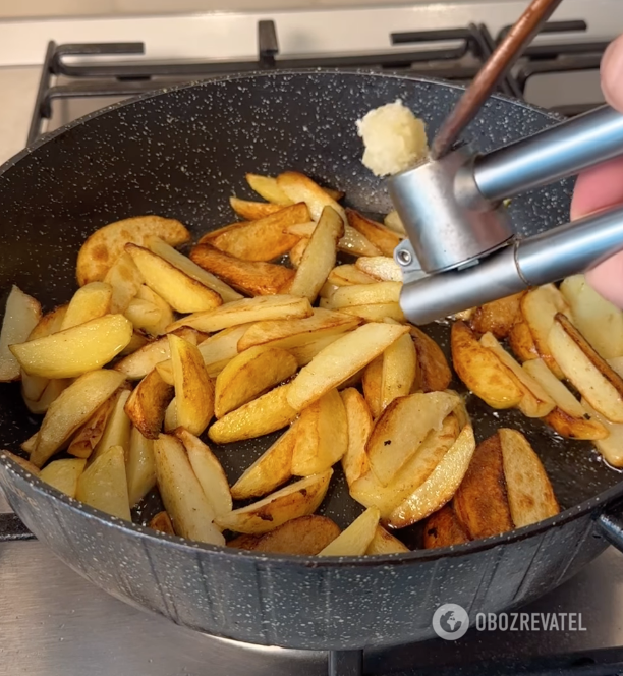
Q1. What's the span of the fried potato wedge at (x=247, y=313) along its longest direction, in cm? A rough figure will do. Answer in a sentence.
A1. End to end, the fried potato wedge at (x=247, y=313) spans about 7 centimeters.

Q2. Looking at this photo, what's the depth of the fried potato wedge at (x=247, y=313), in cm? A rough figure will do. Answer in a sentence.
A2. The camera is separated from the fried potato wedge at (x=247, y=313) by 52 centimeters.

